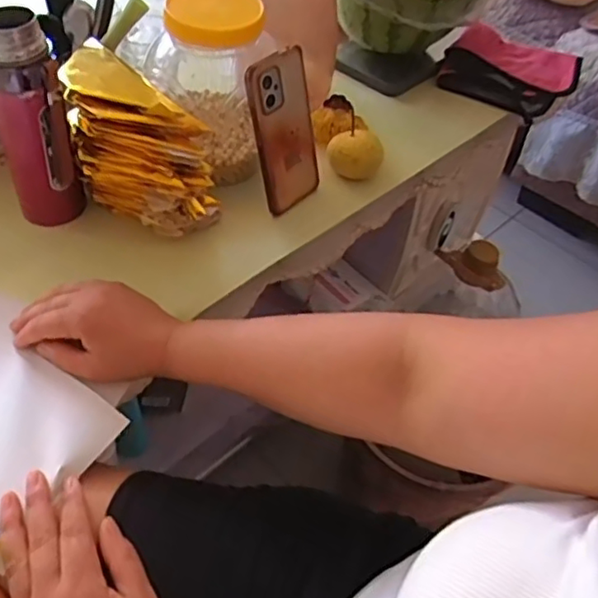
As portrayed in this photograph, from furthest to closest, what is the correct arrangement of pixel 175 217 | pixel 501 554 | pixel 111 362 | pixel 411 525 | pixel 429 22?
1. pixel 429 22
2. pixel 175 217
3. pixel 411 525
4. pixel 111 362
5. pixel 501 554

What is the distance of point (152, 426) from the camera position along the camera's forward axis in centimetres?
86.4

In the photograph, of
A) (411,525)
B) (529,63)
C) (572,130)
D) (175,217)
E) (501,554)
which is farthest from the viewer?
(572,130)

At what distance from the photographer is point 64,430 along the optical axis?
48.6cm

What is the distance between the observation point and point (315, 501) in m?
0.553

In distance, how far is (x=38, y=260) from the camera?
615 mm

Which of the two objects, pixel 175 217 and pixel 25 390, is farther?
pixel 175 217

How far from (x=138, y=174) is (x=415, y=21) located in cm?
42.8

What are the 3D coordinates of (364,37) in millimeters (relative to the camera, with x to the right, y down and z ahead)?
(87, -354, 826)

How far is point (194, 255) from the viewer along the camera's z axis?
0.621m

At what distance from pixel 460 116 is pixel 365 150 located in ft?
0.673

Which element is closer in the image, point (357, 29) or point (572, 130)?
point (357, 29)

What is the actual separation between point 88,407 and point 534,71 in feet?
2.416

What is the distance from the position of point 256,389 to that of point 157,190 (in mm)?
210

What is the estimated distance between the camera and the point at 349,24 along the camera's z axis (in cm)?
81.8

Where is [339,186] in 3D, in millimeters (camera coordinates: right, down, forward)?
(43, -129, 708)

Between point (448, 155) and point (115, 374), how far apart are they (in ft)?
1.556

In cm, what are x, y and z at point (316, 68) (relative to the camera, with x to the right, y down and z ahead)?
(2.1, -31.2, 82.1)

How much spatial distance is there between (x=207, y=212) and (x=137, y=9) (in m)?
0.228

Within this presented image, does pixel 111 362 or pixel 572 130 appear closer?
pixel 111 362

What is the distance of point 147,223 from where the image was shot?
2.057ft

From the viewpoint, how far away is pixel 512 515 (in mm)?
364

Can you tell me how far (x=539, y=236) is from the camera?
143.4cm
